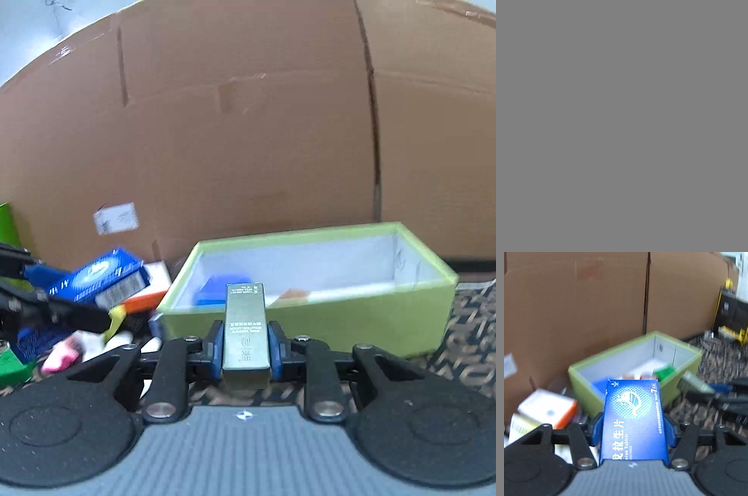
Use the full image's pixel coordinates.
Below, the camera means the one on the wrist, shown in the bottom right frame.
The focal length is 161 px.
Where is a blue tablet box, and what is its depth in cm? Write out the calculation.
Location: (633, 420)
Edge pixels: (603, 420), (663, 422)
Span in the image = √((663 − 603)² + (422 − 420)²) = 60 px
Real span ≈ 4.5 cm
Depth = focal length × real span / span in the image = 161 × 4.5 / 60 = 12.1 cm
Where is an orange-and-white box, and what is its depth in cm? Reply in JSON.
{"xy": [550, 407], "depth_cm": 28.7}
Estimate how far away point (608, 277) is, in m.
0.306
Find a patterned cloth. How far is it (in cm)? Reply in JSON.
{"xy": [729, 371], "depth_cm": 49.8}
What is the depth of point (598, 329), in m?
0.363
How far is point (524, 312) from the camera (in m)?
0.225
